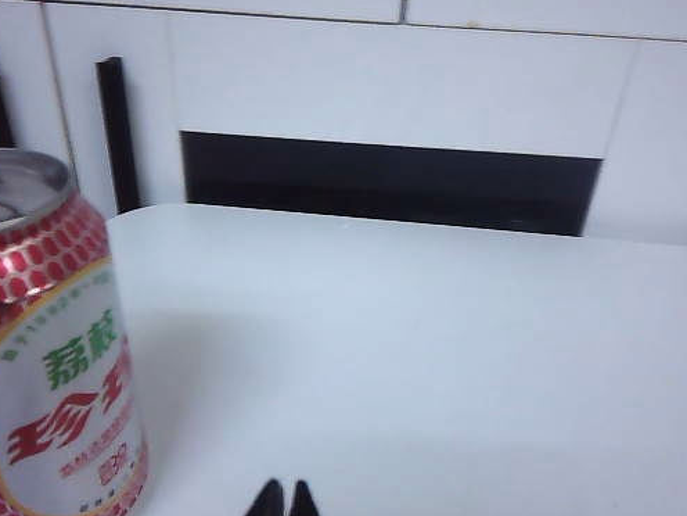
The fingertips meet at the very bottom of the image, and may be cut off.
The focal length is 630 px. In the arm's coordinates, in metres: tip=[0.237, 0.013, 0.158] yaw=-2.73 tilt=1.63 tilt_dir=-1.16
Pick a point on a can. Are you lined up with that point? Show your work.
Can: at (17, 364)
Spot straight below the gripper: below the picture
Gap right in the picture ≈ -0.068 m
Gap up in the picture ≈ 0.051 m
Picture right, in the arm's axes = (cos(yaw), sin(yaw)) = (cos(-2.73), sin(-2.73)) = (-0.916, -0.400)
Picture up, in the arm's axes = (-sin(yaw), cos(yaw)) = (0.400, -0.916)
Move = gap right × picture right + gap up × picture up = -0.068 × (-0.916, -0.400) + 0.051 × (0.400, -0.916) = (0.083, -0.020) m
Target = tip + move = (0.237, 0.013) + (0.083, -0.020) = (0.320, -0.007) m
Distance to move = √(0.083² + (-0.020)²) = 0.085 m
Lined up (within 0.02 m)? 0.085 ≥ 0.02, so no
